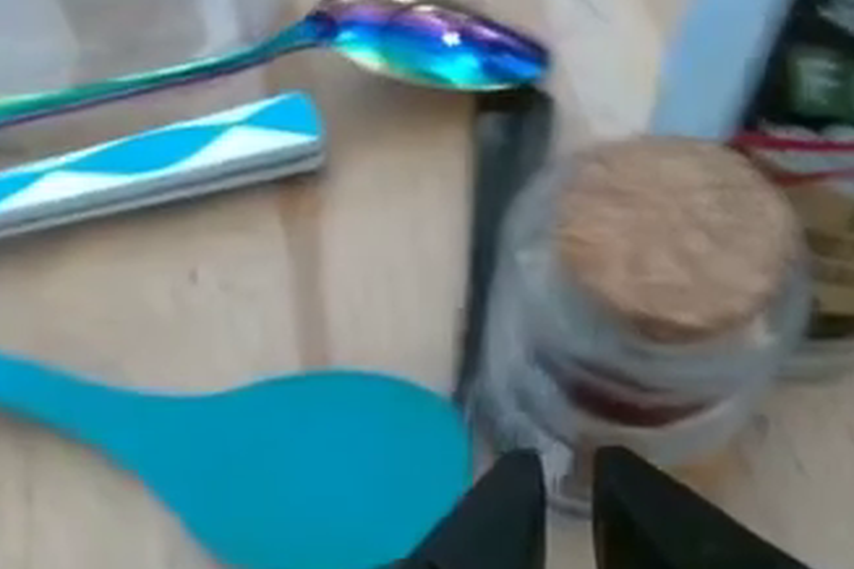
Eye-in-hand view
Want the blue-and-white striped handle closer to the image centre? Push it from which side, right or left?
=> Left.
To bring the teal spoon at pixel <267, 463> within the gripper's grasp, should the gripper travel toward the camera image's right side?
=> No.
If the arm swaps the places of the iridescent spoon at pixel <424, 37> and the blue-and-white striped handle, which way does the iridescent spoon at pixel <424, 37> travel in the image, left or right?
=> Left.
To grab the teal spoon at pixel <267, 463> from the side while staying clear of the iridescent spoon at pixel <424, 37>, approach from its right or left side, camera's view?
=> Left.
